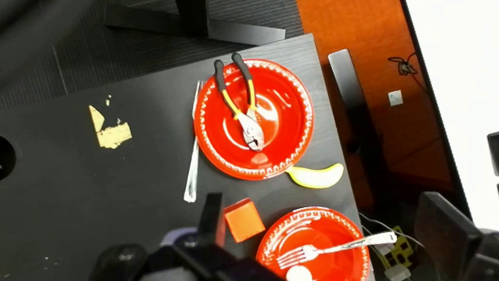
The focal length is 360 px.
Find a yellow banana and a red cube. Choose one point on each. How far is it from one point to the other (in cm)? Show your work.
Yellow banana: at (317, 176), depth ~ 57.2 cm
Red cube: at (244, 220), depth ~ 53.8 cm
Offset in the image plane ~ 13.3 cm
Depth offset = 57.2 - 53.8 = 3.4 cm
Total distance = sqrt(offset in the image plane**2 + depth offset**2) = sqrt(13.3**2 + 3.4**2) = 13.7 cm
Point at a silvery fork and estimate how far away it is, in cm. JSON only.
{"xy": [309, 252], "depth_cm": 57.7}
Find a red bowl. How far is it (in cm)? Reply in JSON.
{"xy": [339, 223], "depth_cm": 55.8}
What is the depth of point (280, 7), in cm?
134.9
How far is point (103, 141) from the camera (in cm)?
55.5
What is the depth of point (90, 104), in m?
0.549
